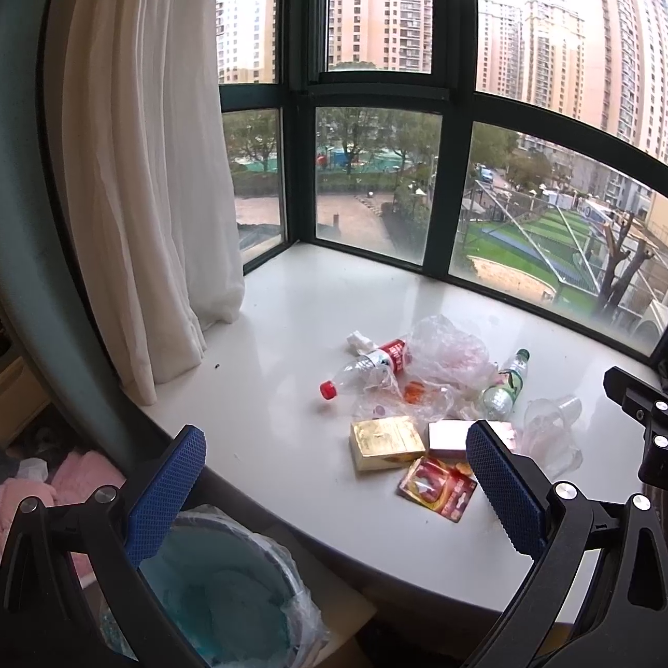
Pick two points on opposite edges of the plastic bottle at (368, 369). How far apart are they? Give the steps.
Real size ≈ 17.6 cm
Endpoints: (320, 393), (404, 352)
Apparent size = √((404 - 320)² + (393 - 352)²) = 93 px
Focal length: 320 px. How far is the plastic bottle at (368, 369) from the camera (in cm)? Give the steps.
Distance = focal length × real size / apparent size = 320 × 17.6 / 93 = 60.6 cm
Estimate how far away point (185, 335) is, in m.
0.56
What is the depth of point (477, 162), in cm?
67.9
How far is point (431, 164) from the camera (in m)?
0.75
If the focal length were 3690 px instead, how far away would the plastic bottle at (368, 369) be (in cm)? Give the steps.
Distance = focal length × real size / apparent size = 3690 × 17.6 / 93 = 698.3 cm
